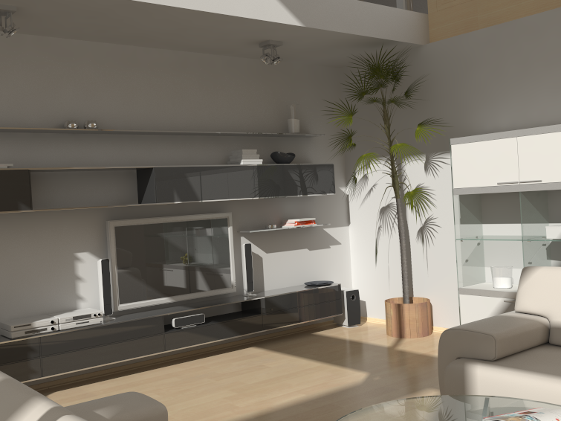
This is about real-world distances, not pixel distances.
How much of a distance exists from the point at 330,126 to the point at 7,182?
3530 millimetres

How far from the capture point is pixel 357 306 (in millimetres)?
6706

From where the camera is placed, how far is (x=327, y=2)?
5.46m

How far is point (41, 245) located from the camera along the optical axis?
497 centimetres

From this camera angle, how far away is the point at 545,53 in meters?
5.36

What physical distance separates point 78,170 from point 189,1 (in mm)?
1579

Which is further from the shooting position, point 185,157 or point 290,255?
point 290,255

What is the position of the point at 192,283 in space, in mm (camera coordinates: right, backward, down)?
(-767, -5730, 639)

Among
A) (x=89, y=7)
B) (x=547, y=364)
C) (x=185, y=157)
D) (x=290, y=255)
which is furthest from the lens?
(x=290, y=255)

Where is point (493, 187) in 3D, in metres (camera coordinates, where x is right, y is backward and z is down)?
(1.69, -5.33, -0.18)

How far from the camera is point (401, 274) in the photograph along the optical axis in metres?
6.61

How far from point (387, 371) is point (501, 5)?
3.24 metres

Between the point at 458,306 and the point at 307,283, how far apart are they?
4.79ft

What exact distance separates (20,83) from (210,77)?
1.76 m

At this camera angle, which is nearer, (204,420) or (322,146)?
(204,420)

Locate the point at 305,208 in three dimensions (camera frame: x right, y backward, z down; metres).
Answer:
(0.26, -6.73, -0.02)

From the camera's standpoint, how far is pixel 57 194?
5057 mm

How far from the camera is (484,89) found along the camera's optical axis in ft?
19.0

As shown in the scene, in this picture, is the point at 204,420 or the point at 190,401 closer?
the point at 204,420

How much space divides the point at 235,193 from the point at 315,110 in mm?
1572

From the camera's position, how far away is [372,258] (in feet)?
22.6

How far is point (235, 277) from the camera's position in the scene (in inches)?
237

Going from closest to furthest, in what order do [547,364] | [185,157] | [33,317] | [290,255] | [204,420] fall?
1. [547,364]
2. [204,420]
3. [33,317]
4. [185,157]
5. [290,255]
